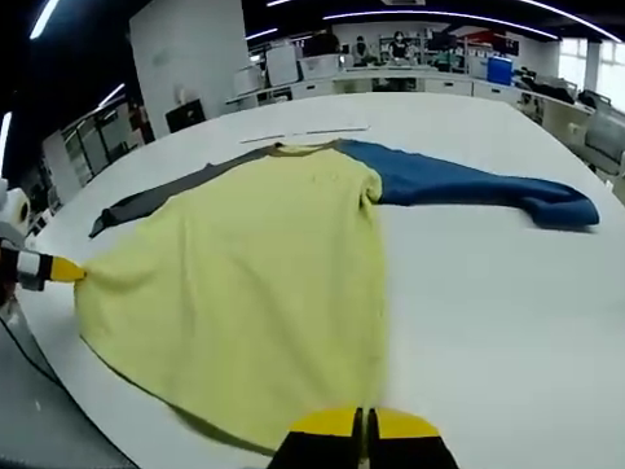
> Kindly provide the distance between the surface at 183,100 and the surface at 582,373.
approx. 315.8 cm
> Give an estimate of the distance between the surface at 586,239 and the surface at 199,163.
approx. 67.0 cm
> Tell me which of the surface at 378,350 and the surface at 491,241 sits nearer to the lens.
the surface at 378,350
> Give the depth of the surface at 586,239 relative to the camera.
approx. 17.3 cm
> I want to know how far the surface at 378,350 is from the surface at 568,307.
approx. 14.8 cm
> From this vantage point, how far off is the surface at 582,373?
approx. 8.7 cm
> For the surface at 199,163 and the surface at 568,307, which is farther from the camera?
the surface at 199,163
